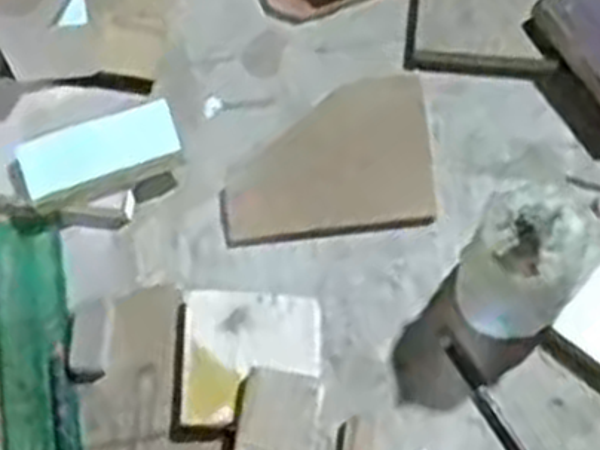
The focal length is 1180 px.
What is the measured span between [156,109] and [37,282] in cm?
12.9

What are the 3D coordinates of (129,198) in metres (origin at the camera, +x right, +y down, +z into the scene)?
(-0.105, -0.016, 0.735)

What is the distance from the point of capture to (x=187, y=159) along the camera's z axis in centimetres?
74.3

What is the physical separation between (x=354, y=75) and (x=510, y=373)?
0.219m

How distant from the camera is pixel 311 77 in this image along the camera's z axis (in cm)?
77.0

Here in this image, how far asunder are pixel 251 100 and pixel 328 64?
0.057 metres

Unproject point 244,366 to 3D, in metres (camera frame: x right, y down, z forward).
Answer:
(-0.032, 0.082, 0.686)

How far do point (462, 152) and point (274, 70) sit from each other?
13.2 centimetres

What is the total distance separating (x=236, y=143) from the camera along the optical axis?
2.433 feet

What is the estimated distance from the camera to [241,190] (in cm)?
73.6

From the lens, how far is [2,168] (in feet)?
2.451

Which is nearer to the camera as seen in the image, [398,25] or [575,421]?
[575,421]

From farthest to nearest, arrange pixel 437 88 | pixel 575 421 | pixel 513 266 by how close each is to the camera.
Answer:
pixel 437 88 > pixel 575 421 > pixel 513 266

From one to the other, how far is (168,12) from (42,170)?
14.1cm

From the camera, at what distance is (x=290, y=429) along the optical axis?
654mm

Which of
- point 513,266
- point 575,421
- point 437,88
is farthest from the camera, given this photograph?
point 437,88

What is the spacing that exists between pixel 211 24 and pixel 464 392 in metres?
0.291

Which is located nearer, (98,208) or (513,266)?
(513,266)

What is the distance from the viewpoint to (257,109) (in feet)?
2.445

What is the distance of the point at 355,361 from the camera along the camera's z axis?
702 mm

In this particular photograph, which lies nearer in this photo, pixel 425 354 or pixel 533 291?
pixel 533 291

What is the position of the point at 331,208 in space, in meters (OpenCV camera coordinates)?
(0.020, -0.010, 0.730)

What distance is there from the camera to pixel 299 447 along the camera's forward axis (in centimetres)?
65.4
